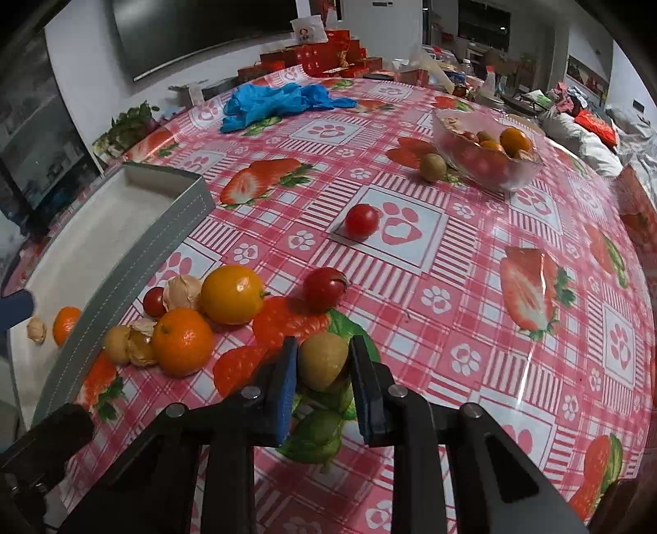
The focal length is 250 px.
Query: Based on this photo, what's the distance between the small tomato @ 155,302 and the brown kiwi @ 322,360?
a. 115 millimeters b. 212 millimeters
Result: a.
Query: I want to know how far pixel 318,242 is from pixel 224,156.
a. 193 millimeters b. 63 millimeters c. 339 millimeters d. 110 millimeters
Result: a.
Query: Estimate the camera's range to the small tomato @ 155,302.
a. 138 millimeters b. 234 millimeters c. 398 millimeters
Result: a.
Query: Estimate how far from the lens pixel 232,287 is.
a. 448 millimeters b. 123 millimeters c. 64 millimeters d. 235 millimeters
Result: b.
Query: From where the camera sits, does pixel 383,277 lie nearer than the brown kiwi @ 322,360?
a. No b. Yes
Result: a.
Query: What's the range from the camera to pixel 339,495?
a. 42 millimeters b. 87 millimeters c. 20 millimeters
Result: b.
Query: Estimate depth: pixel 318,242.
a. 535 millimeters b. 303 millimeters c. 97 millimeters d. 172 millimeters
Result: d.
